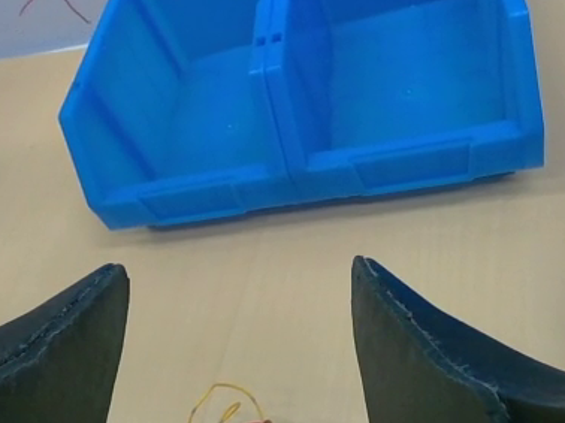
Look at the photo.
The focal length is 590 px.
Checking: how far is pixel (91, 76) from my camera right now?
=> 42.9 centimetres
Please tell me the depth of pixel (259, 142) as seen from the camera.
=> 48.2 centimetres
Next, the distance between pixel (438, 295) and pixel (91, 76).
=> 28.7 centimetres
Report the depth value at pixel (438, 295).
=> 35.7 centimetres
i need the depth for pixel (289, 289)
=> 39.1 centimetres
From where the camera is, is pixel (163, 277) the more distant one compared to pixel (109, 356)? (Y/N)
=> Y
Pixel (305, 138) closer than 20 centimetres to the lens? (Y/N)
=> N
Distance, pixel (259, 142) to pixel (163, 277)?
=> 13.5 centimetres
